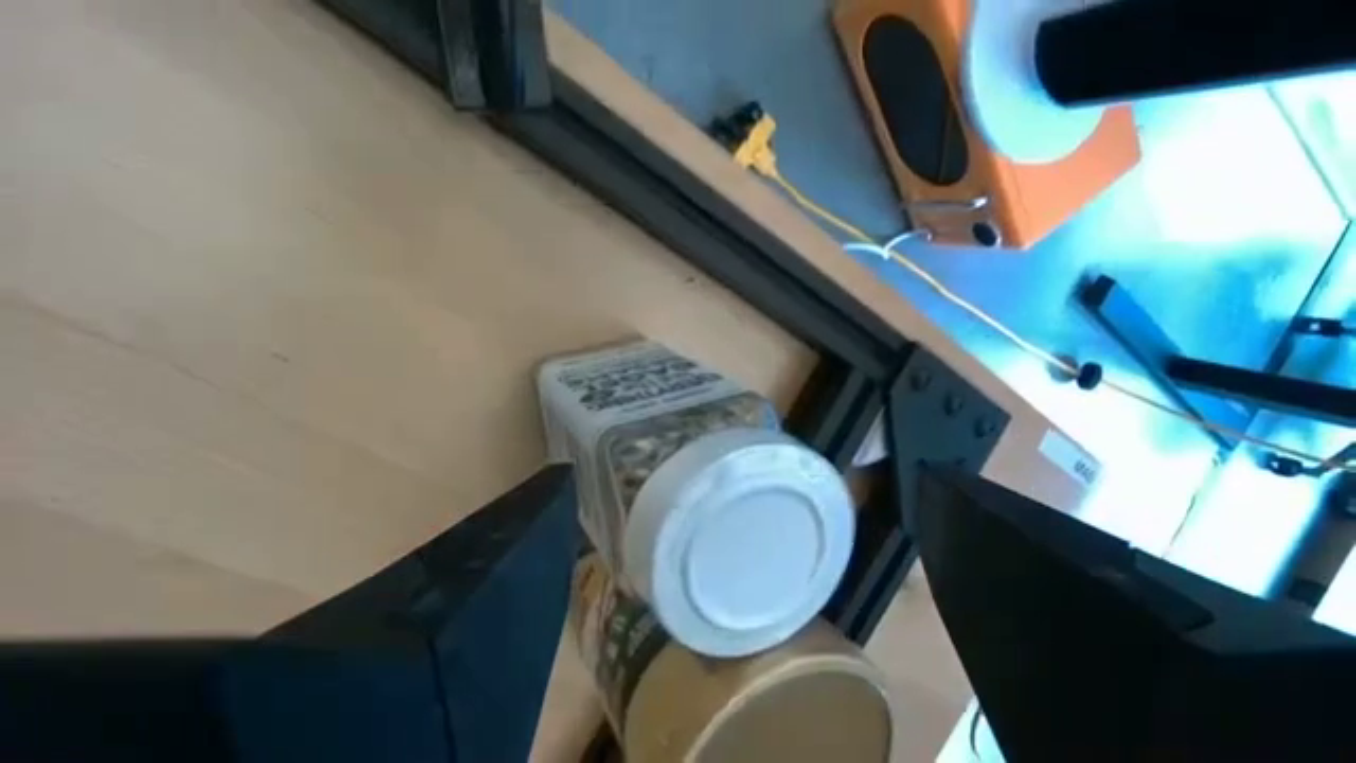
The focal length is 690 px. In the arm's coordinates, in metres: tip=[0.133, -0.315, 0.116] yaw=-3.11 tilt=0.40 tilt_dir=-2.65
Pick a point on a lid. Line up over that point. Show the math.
Lid: at (742, 522)
Spot straight below the gripper: (694, 465)
Gap right in the picture ≈ 0.009 m
Gap up in the picture ≈ -0.011 m
Picture right, in the arm's axes = (cos(yaw), sin(yaw)) = (cos(-3.11), sin(-3.11)) = (-1.000, -0.032)
Picture up, in the arm's axes = (-sin(yaw), cos(yaw)) = (0.032, -1.000)
Move = gap right × picture right + gap up × picture up = 0.009 × (-1.000, -0.032) + (-0.011) × (0.032, -1.000) = (-0.009, 0.011) m
Goal = tip + move = (0.133, -0.315) + (-0.009, 0.011) = (0.124, -0.304) m
Distance to move = √((-0.009)² + 0.011²) = 0.014 m
Lined up to begin with (within 0.02 m)? 0.014 < 0.02, so yes
